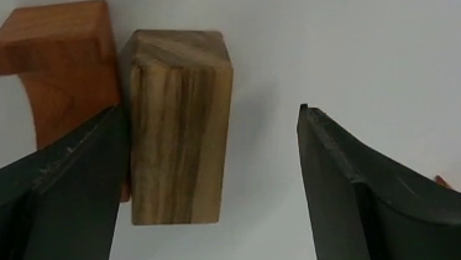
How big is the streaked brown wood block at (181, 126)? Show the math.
Real size ≈ 6.4 cm
Edge pixels: (179, 31), (184, 223)
Apparent size = √((184 − 179)² + (223 − 31)²) = 192 px
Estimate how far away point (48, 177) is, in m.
0.091
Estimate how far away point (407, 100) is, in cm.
19.0
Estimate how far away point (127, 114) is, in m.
0.159
